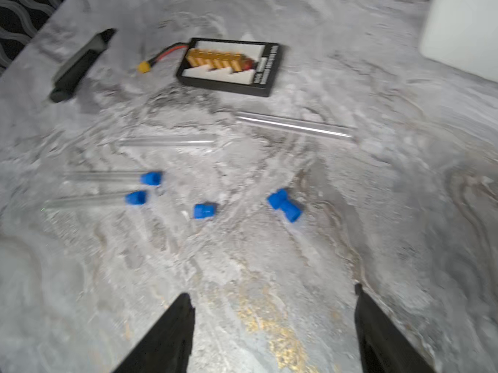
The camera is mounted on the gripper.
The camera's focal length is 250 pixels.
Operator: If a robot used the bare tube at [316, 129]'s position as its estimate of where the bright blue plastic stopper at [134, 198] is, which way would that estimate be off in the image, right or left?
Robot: right
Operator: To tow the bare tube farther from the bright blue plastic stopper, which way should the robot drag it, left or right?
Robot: right
